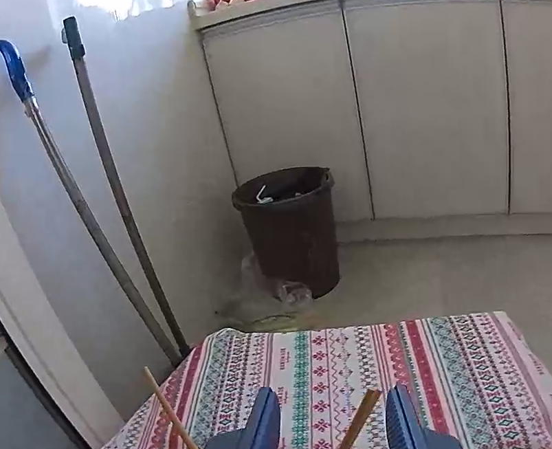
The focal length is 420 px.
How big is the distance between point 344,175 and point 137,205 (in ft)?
1.994

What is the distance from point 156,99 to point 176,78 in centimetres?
11.9

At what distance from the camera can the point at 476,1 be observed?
882mm

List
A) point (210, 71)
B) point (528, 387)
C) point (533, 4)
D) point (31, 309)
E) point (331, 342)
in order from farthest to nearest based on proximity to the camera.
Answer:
point (210, 71), point (533, 4), point (331, 342), point (31, 309), point (528, 387)

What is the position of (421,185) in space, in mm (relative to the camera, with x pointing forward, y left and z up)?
(1158, -410, 118)

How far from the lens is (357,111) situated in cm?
111.6

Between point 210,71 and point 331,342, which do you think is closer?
point 331,342

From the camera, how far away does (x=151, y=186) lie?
0.916 m

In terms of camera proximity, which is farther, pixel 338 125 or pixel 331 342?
pixel 338 125

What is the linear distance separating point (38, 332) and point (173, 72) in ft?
2.496

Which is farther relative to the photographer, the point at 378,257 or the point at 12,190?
the point at 378,257

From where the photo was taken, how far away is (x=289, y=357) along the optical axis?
54.1 centimetres

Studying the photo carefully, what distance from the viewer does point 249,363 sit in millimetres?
550

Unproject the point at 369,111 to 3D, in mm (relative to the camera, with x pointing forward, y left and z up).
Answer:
(1103, -243, 313)

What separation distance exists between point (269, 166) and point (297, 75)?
0.287 m

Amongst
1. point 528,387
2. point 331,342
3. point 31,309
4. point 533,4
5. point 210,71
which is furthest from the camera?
point 210,71

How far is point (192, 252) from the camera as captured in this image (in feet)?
3.427

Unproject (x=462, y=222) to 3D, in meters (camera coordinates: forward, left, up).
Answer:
(1.174, -0.550, 0.019)

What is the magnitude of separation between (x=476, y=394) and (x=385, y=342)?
143mm

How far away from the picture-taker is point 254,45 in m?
1.108

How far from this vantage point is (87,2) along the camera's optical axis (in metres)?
0.711

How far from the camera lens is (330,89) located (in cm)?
110.6

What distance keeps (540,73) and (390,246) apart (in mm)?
681
